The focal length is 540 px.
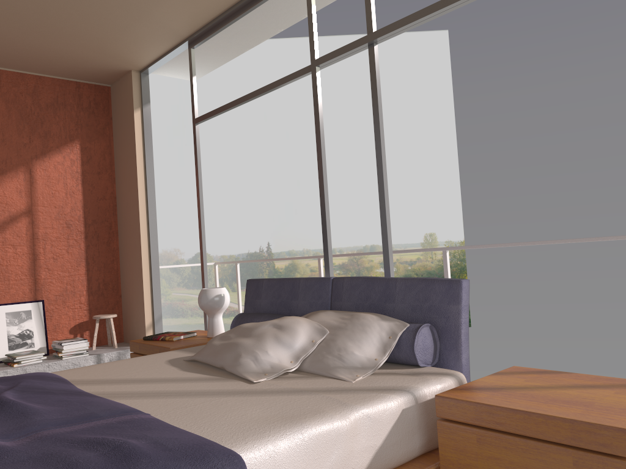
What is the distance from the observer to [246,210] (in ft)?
74.1

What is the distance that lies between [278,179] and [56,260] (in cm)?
1731

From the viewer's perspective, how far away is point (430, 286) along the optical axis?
252cm

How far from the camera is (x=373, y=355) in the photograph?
234 centimetres

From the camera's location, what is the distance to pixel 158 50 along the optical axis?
5.23m

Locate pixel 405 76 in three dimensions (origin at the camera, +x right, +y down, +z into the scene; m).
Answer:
(3.94, -6.72, 23.06)

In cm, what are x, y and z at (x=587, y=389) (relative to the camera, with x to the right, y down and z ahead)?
(94, 53, 185)

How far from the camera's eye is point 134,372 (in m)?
2.68

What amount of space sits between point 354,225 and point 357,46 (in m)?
19.4

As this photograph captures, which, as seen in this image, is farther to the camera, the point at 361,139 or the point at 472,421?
the point at 361,139

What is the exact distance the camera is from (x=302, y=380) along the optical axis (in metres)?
2.27

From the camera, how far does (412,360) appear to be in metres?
2.35

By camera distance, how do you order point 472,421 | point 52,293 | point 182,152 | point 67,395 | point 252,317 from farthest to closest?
point 182,152
point 52,293
point 252,317
point 67,395
point 472,421

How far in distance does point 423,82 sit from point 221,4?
20033 mm

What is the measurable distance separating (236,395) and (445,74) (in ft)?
75.8

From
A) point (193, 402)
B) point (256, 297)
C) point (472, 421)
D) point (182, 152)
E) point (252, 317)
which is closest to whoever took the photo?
point (472, 421)

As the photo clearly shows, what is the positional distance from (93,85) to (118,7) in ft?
6.28

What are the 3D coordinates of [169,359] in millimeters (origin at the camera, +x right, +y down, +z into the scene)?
(-784, 687, 2963)

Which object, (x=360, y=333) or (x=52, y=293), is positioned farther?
(x=52, y=293)

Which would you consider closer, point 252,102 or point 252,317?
point 252,317

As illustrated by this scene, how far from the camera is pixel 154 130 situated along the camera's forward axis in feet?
74.1

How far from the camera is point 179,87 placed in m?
22.7

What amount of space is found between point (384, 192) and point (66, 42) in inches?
135
